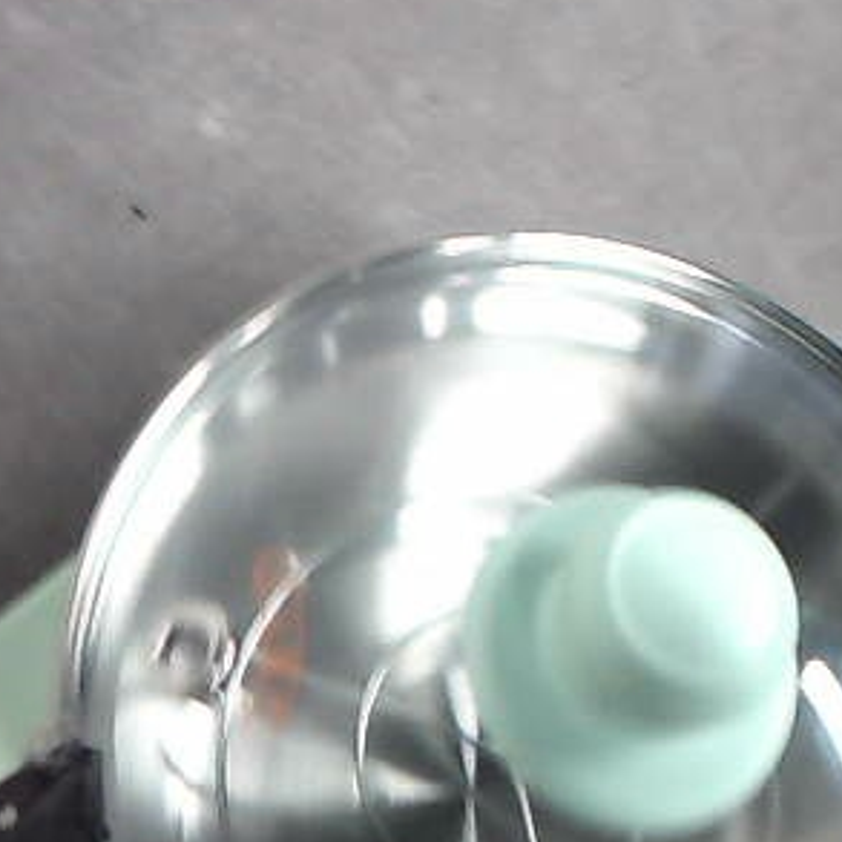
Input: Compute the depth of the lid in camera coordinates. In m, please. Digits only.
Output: 0.175
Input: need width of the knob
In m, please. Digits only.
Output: 0.045
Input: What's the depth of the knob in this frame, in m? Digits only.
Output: 0.162
